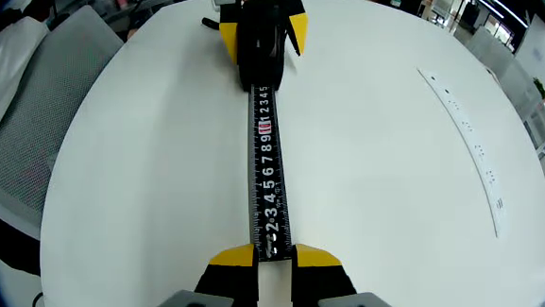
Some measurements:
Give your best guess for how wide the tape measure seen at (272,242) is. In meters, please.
roughly 0.024 metres
